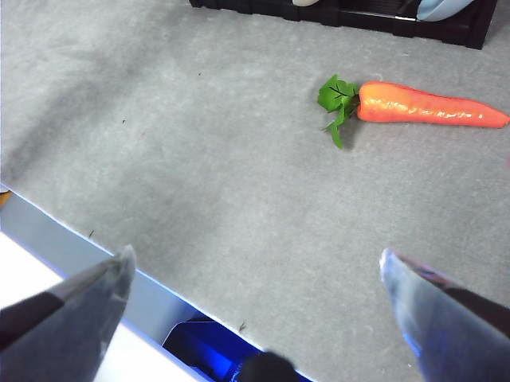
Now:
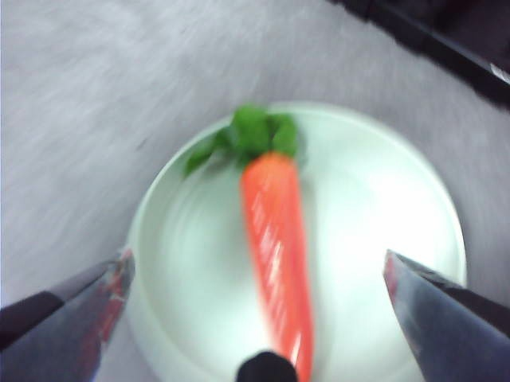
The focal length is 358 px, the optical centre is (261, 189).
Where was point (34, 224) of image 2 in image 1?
[80, 184]
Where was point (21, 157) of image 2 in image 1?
[57, 159]
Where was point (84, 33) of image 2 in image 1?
[63, 84]
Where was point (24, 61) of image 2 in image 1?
[34, 114]
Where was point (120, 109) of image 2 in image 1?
[103, 111]
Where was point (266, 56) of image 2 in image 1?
[173, 51]
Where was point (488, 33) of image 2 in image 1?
out of view
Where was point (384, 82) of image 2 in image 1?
[239, 36]
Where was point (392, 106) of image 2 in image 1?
[246, 46]
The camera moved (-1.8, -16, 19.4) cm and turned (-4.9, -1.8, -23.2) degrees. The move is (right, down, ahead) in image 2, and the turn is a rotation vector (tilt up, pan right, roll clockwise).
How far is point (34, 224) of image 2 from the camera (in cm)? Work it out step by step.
Same point in image 1: (80, 184)
Lens distortion: small
Without the rotation = (80, 184) rotated by (4.9, 1.8, 23.2) degrees = (114, 86)
Disparity in y = 86 − 224 = -138 px
Pixels from centre = 86 − 189 = -103 px
Depth = (focal length × move down − pixels from centre × move ahead) / disparity = (358 × (-16) − (-103) × 19.4) / (-138) = (-5728 − (-1998.2)) / (-138) = -3729.8 / (-138) = 27.0 cm
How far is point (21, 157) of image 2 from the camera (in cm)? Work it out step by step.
Same point in image 1: (57, 159)
Lens distortion: small
Without the rotation = (57, 159) rotated by (4.9, 1.8, 23.2) degrees = (102, 53)
Disparity in y = 53 − 157 = -104 px
Pixels from centre = 53 − 189 = -136 px
Depth = (focal length × move down − pixels from centre × move ahead) / disparity = (358 × (-16) − (-136) × 19.4) / (-104) = (-5728 − (-2638.4)) / (-104) = -3089.6 / (-104) = 29.7 cm
